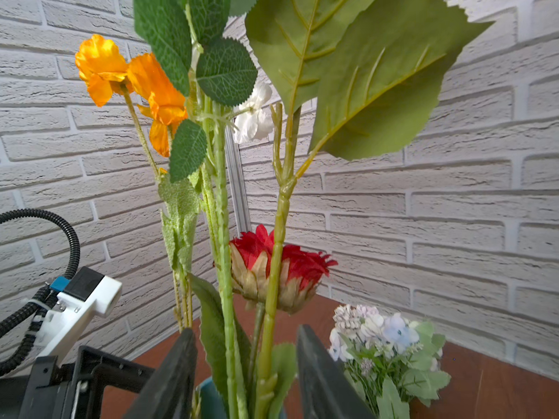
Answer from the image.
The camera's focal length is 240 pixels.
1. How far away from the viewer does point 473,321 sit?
About 473 millimetres.
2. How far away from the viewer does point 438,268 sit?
About 493 millimetres.
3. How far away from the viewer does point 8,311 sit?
About 386 millimetres.
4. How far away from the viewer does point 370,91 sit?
About 142 millimetres.
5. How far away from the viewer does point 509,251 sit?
About 424 millimetres.
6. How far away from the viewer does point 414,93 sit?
About 143 millimetres.
